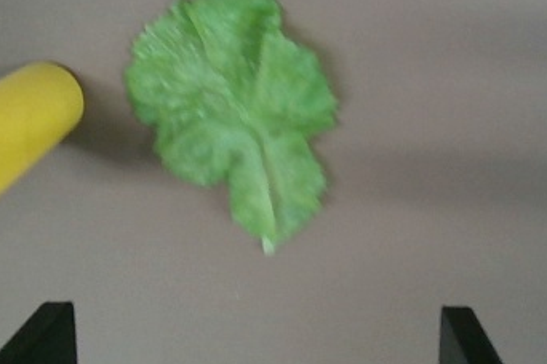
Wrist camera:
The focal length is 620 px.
gripper too close to the green lettuce leaf. which way should it move sideways, left or right?
right
Moving forward 110 mm, would the gripper's fingertips stop short of the green lettuce leaf?
yes
